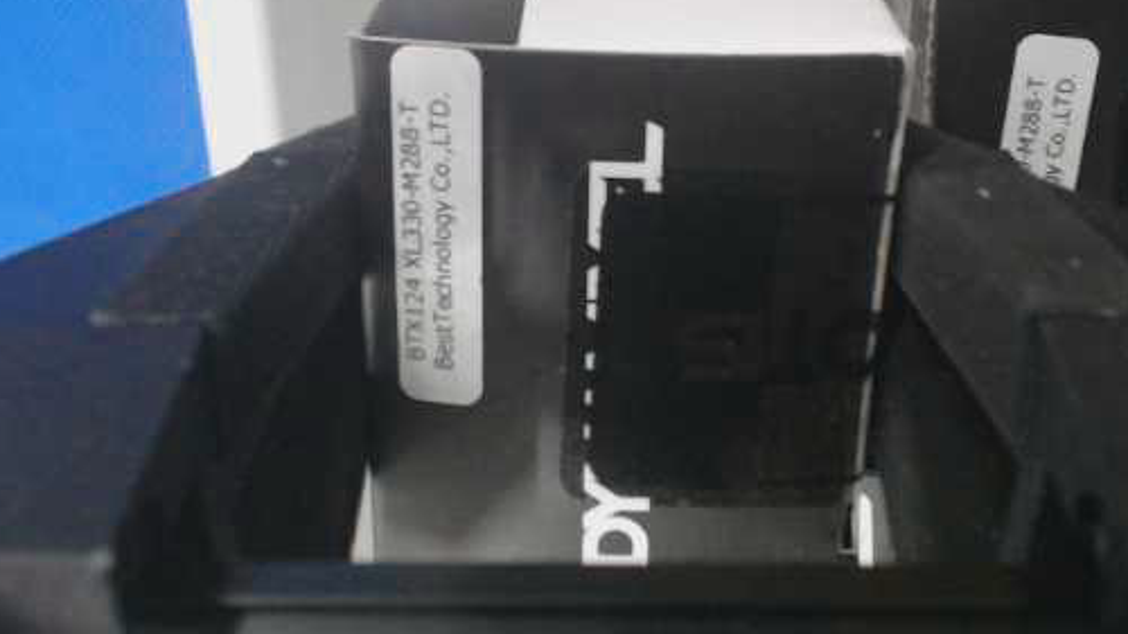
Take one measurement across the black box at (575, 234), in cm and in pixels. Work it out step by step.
True size ≈ 4.3 cm
Opposite edges: (370, 231), (885, 239)
Size in pixels = √((885 − 370)² + (239 − 231)²) = 515 px
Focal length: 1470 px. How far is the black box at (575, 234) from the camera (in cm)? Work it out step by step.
Distance = focal length × true size / size in pixels = 1470 × 4.3 / 515 = 12.3 cm
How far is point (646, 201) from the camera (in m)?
0.122
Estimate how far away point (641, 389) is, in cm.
13.1
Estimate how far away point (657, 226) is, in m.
0.123
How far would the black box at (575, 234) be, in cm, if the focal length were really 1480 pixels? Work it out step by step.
Distance = focal length × true size / size in pixels = 1480 × 4.3 / 515 = 12.4 cm
